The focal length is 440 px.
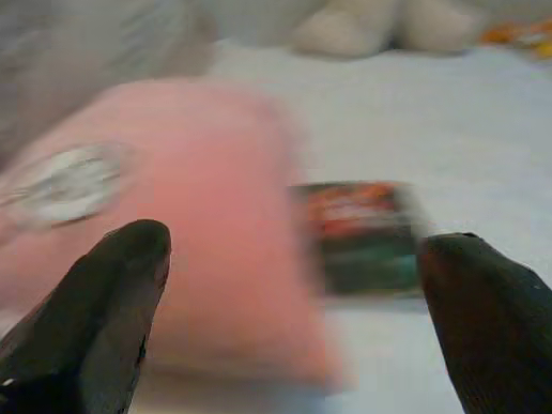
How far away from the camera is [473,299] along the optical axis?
7.9cm

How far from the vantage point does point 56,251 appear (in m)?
0.226

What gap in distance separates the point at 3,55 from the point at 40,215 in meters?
0.190

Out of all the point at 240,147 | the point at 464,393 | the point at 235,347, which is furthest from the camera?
the point at 240,147

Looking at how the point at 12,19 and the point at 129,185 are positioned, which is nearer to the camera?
the point at 129,185

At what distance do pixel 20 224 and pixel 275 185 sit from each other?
0.525 ft

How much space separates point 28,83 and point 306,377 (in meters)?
0.335

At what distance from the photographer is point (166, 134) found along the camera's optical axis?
1.005 feet

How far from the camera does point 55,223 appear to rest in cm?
23.5

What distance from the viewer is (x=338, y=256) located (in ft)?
1.307

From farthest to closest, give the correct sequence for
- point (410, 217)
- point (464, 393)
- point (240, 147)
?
point (410, 217), point (240, 147), point (464, 393)

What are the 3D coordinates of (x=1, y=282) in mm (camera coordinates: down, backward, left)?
(40, -221, 143)

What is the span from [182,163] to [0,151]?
16.2 cm

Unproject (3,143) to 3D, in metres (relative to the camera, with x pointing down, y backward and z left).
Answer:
(-0.049, -0.332, 0.214)

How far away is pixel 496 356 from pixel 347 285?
300 mm

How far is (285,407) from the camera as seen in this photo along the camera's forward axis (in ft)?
0.905

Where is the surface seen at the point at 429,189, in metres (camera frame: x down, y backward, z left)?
(-0.020, -0.528, -0.184)

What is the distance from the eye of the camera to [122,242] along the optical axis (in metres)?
0.083

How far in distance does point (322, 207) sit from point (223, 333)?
25.4 cm

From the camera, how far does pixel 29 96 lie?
0.372 m

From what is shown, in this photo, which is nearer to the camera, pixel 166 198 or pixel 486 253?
pixel 486 253

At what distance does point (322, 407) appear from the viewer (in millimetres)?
280

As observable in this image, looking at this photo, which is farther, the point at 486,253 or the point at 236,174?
the point at 236,174
